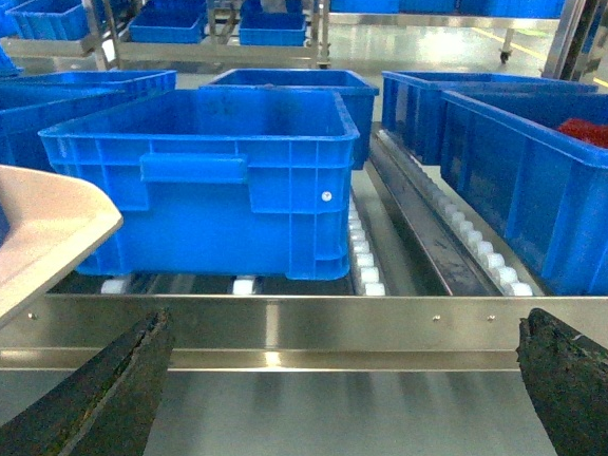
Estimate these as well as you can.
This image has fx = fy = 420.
Does the spot at (119, 285) lie farther from the camera than the large blue crate at (209, 179)? (yes/no)

Yes

I want to know how far the spot at (385, 101) is from the large blue crate at (209, 179). Measure in mm.

918mm

Which of the spot at (359, 95) and the spot at (519, 176) is the camera farther from?

The spot at (359, 95)

What is the distance between the camera and the spot at (410, 87) (mm)?

956mm

Measure the straight-line distance from the spot at (232, 145) to the spot at (119, 285). Measure in mm.

207mm

I'm checking: the spot at (385, 101) further than 800mm from the camera? (yes/no)

Yes

